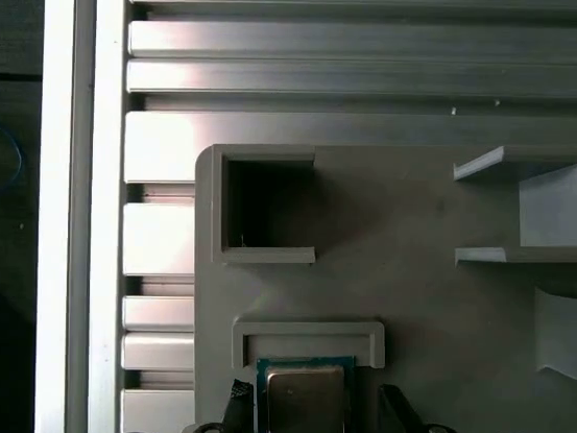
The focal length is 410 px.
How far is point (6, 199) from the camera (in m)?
1.037
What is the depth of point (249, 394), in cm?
14.2
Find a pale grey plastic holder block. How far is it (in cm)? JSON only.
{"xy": [558, 211], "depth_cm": 14.8}
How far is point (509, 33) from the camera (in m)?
0.181
